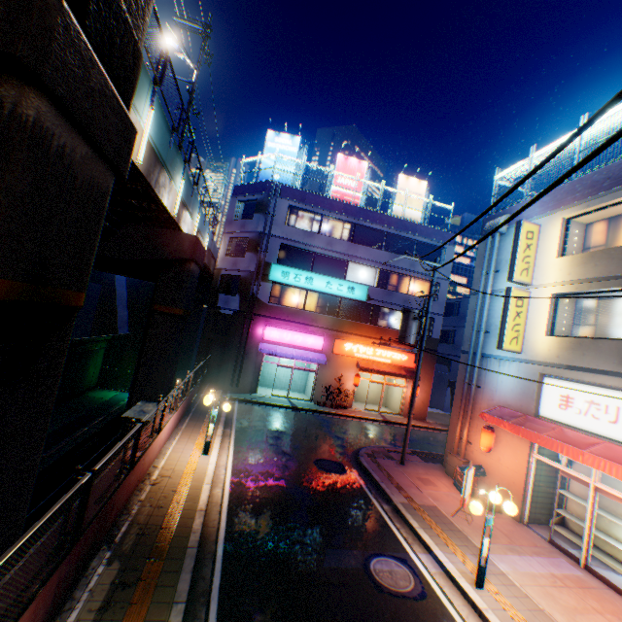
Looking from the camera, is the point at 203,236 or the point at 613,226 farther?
the point at 203,236

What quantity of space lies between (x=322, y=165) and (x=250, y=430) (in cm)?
7240

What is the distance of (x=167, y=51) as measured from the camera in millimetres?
9945

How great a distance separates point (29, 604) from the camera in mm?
3965

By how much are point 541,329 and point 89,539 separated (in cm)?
1458

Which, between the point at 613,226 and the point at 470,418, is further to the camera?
the point at 470,418

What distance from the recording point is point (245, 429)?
1573 centimetres

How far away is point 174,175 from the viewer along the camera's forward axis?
13547 millimetres

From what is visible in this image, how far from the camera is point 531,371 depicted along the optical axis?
11.8 metres

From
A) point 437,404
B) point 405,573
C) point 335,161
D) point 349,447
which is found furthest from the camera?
point 437,404

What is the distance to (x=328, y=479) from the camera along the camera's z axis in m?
12.0

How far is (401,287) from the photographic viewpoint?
25.9 metres

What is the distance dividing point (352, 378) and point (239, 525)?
17.0 m

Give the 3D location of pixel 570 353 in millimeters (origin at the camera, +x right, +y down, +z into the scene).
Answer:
(8797, 1436, 10562)

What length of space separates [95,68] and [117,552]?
933cm

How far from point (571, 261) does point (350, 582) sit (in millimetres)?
12298

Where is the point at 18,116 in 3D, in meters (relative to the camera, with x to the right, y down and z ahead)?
(-4.11, -2.74, 4.38)

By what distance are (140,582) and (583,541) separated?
1187 cm

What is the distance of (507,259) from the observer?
1404cm

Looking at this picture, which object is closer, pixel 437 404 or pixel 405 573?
pixel 405 573

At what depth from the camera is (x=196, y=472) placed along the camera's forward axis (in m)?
10.2

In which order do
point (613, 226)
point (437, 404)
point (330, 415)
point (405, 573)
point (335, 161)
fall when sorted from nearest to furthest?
point (405, 573), point (613, 226), point (330, 415), point (335, 161), point (437, 404)

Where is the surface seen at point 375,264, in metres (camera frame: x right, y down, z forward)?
(5.16, -3.69, 24.84)
